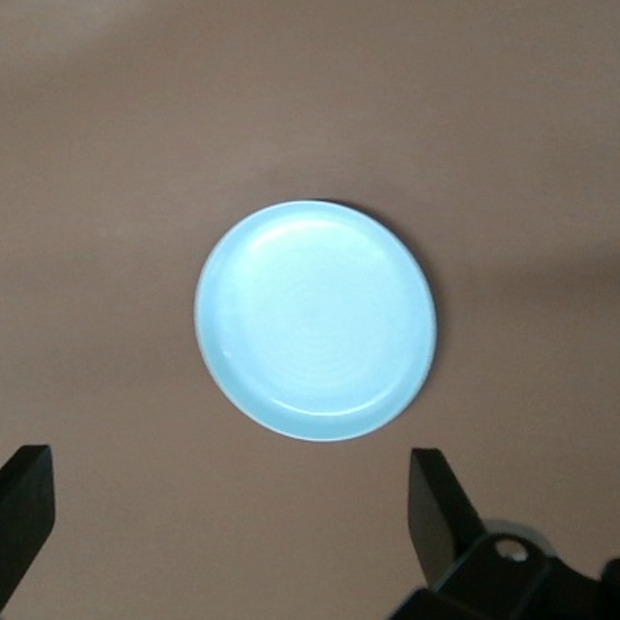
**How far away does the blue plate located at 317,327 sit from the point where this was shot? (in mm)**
Looks like 466 millimeters.

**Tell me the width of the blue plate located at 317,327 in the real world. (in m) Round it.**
Just about 0.18 meters.

